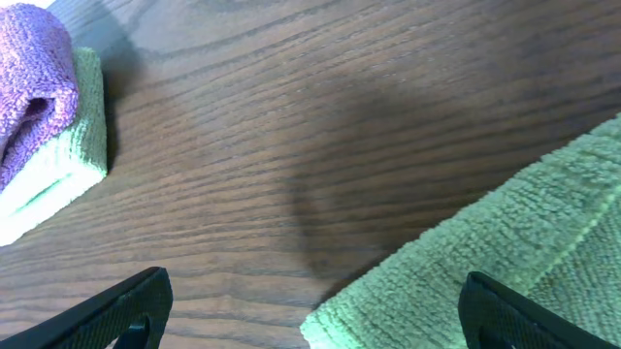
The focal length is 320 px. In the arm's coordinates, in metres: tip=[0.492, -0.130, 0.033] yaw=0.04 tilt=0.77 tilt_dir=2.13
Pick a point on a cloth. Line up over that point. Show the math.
Cloth: pixel (65, 169)
Going straight down, the gripper lands at: (352, 273)
Error right in the image ≈ -0.180 m
Error up in the image ≈ 0.054 m
Image right, in the arm's axes = (cos(yaw), sin(yaw)) = (cos(0.04), sin(0.04)) = (0.999, 0.040)
Image up, in the arm's axes = (-sin(yaw), cos(yaw)) = (-0.040, 0.999)
Move = error right * image right + error up * image up = -0.180 * (0.999, 0.040) + 0.054 * (-0.040, 0.999) = (-0.182, 0.047) m
Target = tip + move = (0.492, -0.130) + (-0.182, 0.047) = (0.310, -0.083) m
Distance to move = sqrt((-0.182)^2 + 0.047^2) = 0.188 m
Already lined up (within 0.02 m)? 0.188 >= 0.02, so no
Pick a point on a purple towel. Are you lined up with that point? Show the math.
Purple towel: pixel (37, 78)
Going straight down, the gripper lands at: (352, 273)
Error right in the image ≈ -0.157 m
Error up in the image ≈ 0.097 m
Image right, in the arm's axes = (cos(yaw), sin(yaw)) = (cos(0.04), sin(0.04)) = (0.999, 0.040)
Image up, in the arm's axes = (-sin(yaw), cos(yaw)) = (-0.040, 0.999)
Move = error right * image right + error up * image up = -0.157 * (0.999, 0.040) + 0.097 * (-0.040, 0.999) = (-0.161, 0.091) m
Target = tip + move = (0.492, -0.130) + (-0.161, 0.091) = (0.331, -0.039) m
Distance to move = sqrt((-0.161)^2 + 0.091^2) = 0.185 m
Lined up (within 0.02 m)? 0.185 >= 0.02, so no
